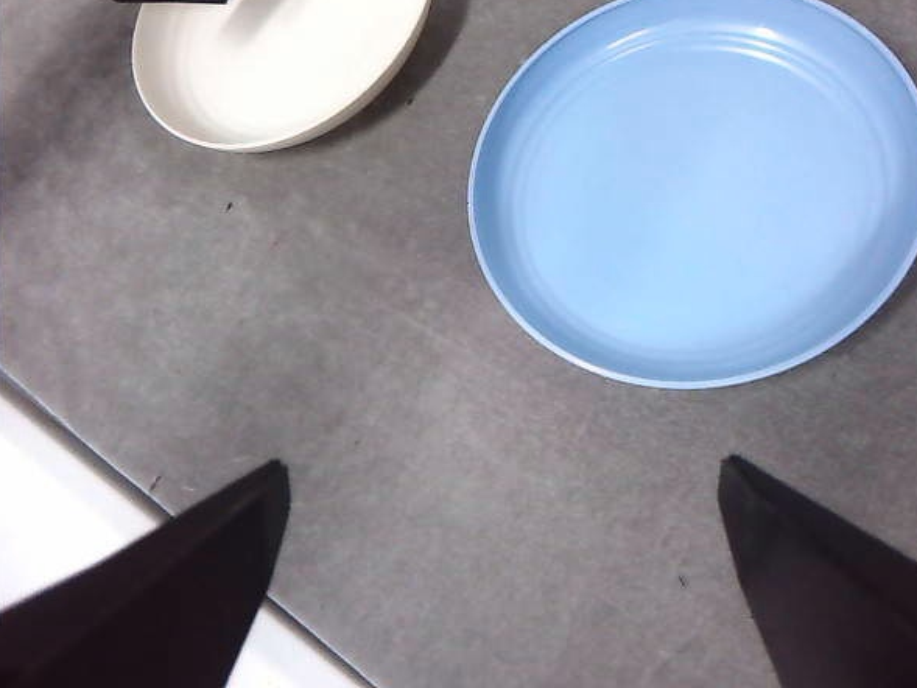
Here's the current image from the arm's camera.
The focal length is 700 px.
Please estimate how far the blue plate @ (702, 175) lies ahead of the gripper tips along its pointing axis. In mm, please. 227 millimeters
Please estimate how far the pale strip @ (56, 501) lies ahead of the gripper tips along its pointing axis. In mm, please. 210 millimeters
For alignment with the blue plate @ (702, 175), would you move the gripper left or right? right
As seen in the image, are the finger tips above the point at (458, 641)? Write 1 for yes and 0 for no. 1
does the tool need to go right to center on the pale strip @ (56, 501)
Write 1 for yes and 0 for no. 0
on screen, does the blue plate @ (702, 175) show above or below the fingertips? above
